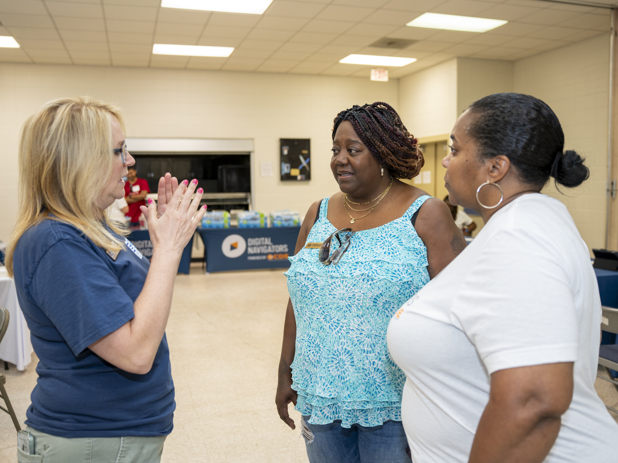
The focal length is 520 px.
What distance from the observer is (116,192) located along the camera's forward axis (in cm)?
131

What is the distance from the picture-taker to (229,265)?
8279mm

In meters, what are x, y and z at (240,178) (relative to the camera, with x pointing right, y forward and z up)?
(-1.39, 10.45, 1.08)

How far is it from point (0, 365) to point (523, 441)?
469 cm

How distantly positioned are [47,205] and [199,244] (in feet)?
27.7

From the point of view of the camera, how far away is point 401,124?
1.62 metres

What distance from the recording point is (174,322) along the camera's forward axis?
5.50 metres

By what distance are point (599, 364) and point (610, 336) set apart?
402mm

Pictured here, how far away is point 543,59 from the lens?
29.1 ft

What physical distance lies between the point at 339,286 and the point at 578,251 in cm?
69

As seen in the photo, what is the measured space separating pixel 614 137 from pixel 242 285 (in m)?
5.39

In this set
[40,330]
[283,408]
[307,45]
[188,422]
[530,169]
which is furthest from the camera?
[307,45]

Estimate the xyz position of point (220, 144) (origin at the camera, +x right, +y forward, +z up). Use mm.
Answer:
(-1713, 10083, 1703)

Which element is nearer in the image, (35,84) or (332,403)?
(332,403)

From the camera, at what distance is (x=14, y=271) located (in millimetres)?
1164

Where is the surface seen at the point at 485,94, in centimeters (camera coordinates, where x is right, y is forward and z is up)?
(315, 924, 245)

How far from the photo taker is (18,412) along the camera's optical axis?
11.2 feet

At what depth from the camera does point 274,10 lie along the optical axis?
21.3 ft

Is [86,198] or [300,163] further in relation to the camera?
[300,163]

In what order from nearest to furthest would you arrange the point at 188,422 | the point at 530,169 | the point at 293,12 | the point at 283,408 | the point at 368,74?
the point at 530,169 < the point at 283,408 < the point at 188,422 < the point at 293,12 < the point at 368,74

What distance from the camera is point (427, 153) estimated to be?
10691mm

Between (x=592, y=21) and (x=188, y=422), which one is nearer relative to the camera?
(x=188, y=422)

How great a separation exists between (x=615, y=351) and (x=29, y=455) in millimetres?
3399
